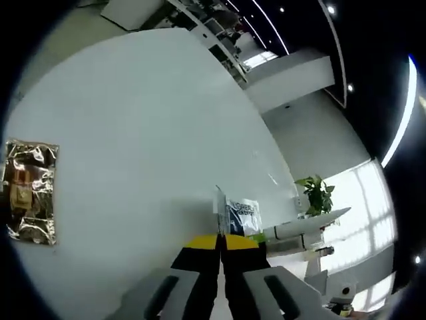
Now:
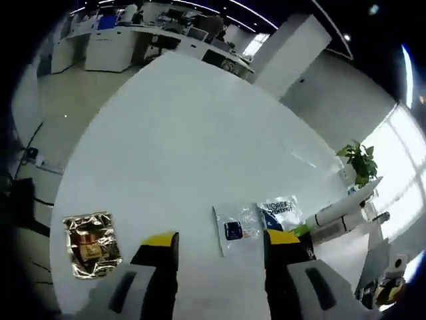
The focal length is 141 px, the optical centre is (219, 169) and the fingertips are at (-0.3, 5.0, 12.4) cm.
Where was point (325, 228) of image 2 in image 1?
[282, 241]
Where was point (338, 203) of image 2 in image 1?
[298, 221]
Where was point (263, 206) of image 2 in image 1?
[229, 202]
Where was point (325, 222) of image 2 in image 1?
[284, 236]
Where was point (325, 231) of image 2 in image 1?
[283, 244]
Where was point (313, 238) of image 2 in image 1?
[268, 249]
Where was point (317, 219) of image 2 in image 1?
[276, 231]
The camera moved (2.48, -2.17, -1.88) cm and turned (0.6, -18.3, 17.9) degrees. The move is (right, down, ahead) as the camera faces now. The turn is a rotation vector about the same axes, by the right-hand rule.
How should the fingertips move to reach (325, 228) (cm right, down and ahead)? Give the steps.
Same point in image 1: (282, 241)
Lens distortion: too large to triangulate
Depth by eye ≈ 18.0 cm
Right of the camera ≈ 18.7 cm
Down from the camera ≈ 10.4 cm
Offset = (right, down, depth) - fingertips = (18.7, 10.4, 18.0) - (-0.3, 5.0, 12.4) = (19.0, 5.4, 5.6) cm
Between the fingers? no
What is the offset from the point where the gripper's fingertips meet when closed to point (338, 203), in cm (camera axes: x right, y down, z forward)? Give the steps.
Same point in image 1: (298, 221)
Lens distortion: too large to triangulate
Depth by eye ≈ 16.9 cm
Right of the camera ≈ 20.1 cm
Down from the camera ≈ 5.7 cm
Offset = (right, down, depth) - fingertips = (20.1, 5.7, 16.9) - (-0.3, 5.0, 12.4) = (20.4, 0.7, 4.5) cm
Between the fingers? no
